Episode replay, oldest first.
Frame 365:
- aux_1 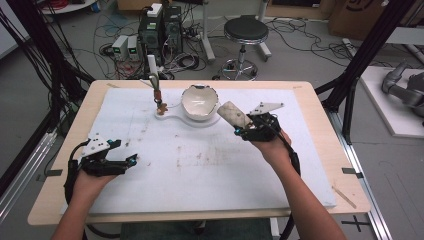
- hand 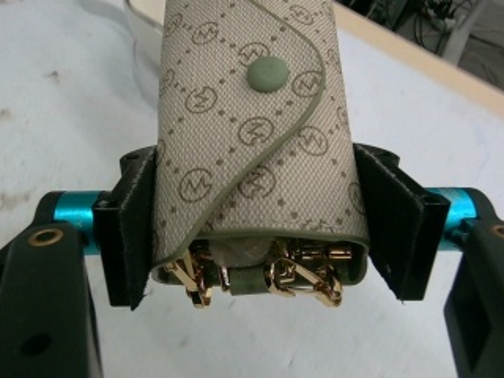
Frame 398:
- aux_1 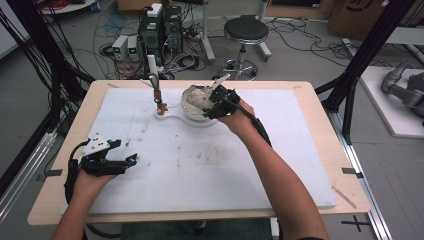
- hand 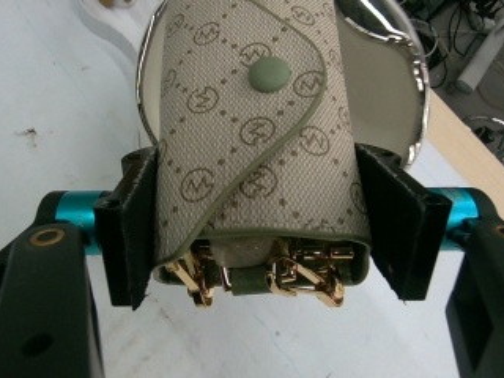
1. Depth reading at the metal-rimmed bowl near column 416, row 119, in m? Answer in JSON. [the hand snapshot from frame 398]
{"result_m": 0.137}
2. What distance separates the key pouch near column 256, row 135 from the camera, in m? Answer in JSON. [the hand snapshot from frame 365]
{"result_m": 0.093}
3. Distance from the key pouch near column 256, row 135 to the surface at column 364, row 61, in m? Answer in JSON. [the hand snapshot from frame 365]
{"result_m": 0.279}
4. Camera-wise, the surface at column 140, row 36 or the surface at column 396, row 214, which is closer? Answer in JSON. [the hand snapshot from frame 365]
{"result": "surface at column 396, row 214"}
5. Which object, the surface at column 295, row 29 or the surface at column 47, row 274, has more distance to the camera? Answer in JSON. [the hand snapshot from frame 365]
{"result": "surface at column 295, row 29"}
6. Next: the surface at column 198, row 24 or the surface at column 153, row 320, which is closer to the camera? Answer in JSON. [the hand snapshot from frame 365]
{"result": "surface at column 198, row 24"}
